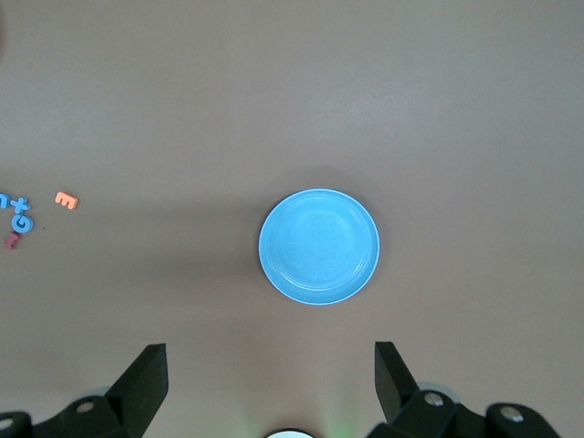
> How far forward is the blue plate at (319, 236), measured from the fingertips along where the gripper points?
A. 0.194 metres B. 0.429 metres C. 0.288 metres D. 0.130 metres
B.
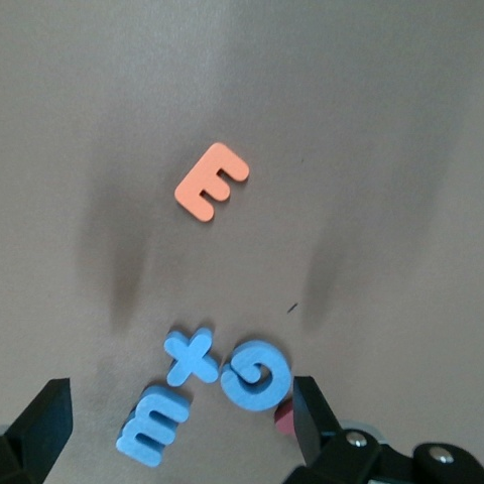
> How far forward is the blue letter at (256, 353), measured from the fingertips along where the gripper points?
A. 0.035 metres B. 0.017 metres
B.
